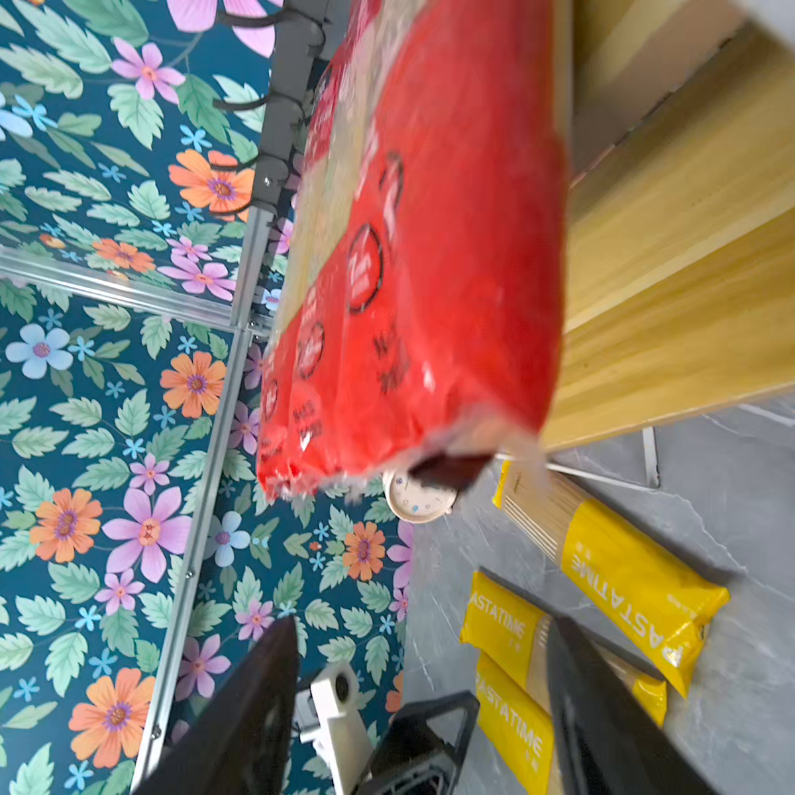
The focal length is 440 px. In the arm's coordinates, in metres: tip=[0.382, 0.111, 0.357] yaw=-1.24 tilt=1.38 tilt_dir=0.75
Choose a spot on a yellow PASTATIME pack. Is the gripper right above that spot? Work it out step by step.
Yellow PASTATIME pack: pixel (650, 594)
Where the gripper would land: (412, 637)
Offset right in the image ~ -0.184 m, after correcting for the viewing angle (in raw pixels, the point is right of the landing spot)
Offset up in the image ~ 0.077 m
Image right, in the arm's axes = (cos(yaw), sin(yaw)) = (cos(-1.24), sin(-1.24)) = (0.325, -0.946)
Image up, in the arm's axes = (-sin(yaw), cos(yaw)) = (0.946, 0.325)
Move = offset right * image right + offset up * image up = -0.184 * (0.325, -0.946) + 0.077 * (0.946, 0.325) = (0.013, 0.199) m
New position = tip + move = (0.382, 0.111) + (0.013, 0.199) = (0.395, 0.310) m
Distance to move = sqrt(0.013**2 + 0.199**2) = 0.199 m
Lined up (within 0.02 m)? 0.199 >= 0.02, so no
